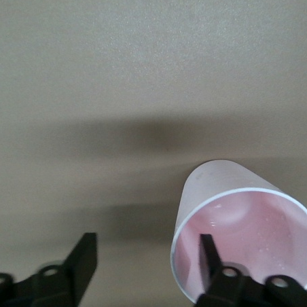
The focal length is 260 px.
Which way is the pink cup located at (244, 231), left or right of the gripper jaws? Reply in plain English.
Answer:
The lateral correction needed for the pink cup located at (244, 231) is to the right.
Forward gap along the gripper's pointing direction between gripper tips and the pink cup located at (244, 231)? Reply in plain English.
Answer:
The axial distance from the jaws to the pink cup located at (244, 231) is 3.2 cm.
